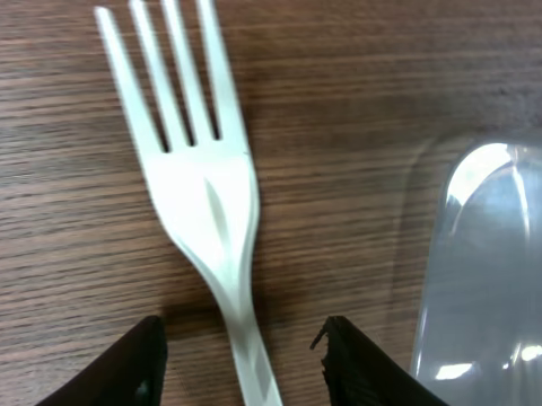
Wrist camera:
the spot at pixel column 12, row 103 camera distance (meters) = 0.08
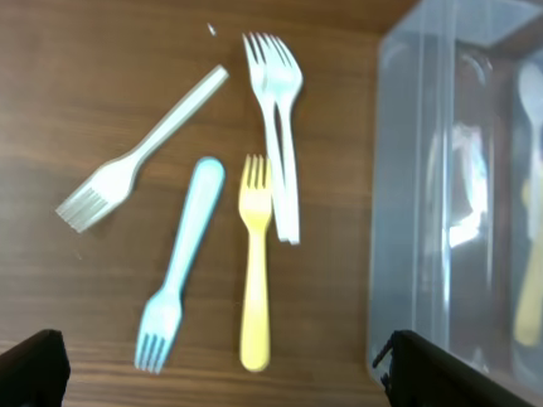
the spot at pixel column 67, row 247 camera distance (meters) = 0.28
